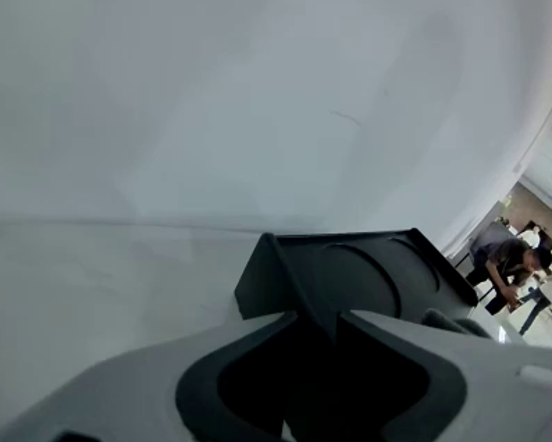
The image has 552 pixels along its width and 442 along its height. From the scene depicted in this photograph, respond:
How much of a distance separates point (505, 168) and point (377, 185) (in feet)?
4.541

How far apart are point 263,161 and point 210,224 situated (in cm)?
10.0

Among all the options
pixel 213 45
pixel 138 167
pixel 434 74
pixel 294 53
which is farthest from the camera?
pixel 434 74

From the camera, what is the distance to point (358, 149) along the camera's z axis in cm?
25.6

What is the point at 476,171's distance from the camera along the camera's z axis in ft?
1.805

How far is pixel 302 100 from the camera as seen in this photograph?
183 mm

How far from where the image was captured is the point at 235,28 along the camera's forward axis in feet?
0.398

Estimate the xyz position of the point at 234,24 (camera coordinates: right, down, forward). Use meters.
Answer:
(-0.036, -0.140, 0.119)

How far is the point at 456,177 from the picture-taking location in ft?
1.615

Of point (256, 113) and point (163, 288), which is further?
point (163, 288)

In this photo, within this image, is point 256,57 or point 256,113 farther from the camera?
point 256,113

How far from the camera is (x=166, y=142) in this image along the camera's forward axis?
169mm

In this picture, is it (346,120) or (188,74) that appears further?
(346,120)

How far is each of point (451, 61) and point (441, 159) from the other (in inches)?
9.40

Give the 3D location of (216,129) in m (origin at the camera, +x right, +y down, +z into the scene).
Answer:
(-0.054, -0.079, 0.177)

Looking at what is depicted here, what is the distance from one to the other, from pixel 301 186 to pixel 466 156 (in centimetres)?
53.8

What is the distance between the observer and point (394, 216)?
1.504 feet

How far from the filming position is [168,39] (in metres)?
0.112

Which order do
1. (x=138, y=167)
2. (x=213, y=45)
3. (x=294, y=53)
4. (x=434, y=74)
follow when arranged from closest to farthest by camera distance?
(x=213, y=45) → (x=294, y=53) → (x=138, y=167) → (x=434, y=74)

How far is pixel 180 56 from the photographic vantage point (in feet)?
0.405

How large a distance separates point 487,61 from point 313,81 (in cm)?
38.3

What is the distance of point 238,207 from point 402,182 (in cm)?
32.1

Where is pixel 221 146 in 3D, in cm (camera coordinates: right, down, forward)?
(-5.2, -6.8, 19.1)
